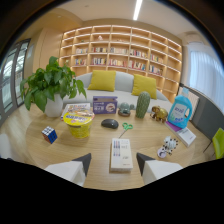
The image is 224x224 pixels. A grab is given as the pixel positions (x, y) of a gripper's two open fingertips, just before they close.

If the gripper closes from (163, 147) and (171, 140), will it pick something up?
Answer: Yes

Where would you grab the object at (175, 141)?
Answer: [[162, 140], [177, 147]]

